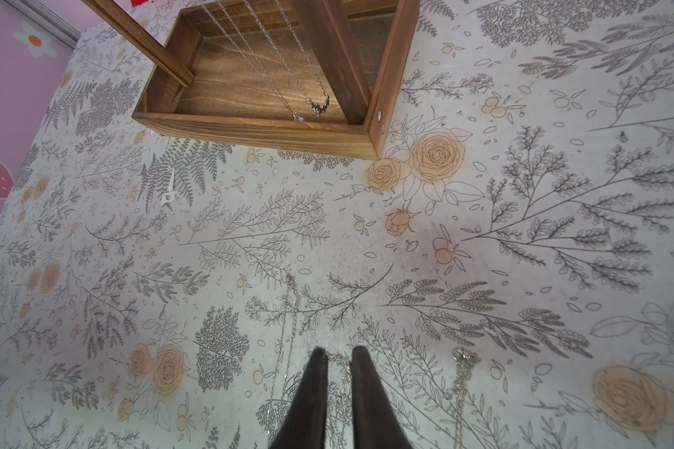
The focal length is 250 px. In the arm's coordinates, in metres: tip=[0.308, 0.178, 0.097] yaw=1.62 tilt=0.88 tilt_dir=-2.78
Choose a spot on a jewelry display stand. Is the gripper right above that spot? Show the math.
Jewelry display stand: at (272, 73)
Going straight down, the gripper lands at: (378, 348)
Gap right in the picture ≈ -0.099 m
Gap up in the picture ≈ 0.245 m
Picture right, in the arm's axes = (cos(yaw), sin(yaw)) = (cos(1.62), sin(1.62)) = (-0.049, 0.999)
Picture up, in the arm's axes = (-sin(yaw), cos(yaw)) = (-0.999, -0.049)
Move = gap right × picture right + gap up × picture up = -0.099 × (-0.049, 0.999) + 0.245 × (-0.999, -0.049) = (-0.240, -0.111) m
Target = tip + move = (0.308, 0.178) + (-0.240, -0.111) = (0.068, 0.067) m
Distance to move = √((-0.240)² + (-0.111)²) = 0.264 m
Lined up (within 0.02 m)? 0.264 ≥ 0.02, so no
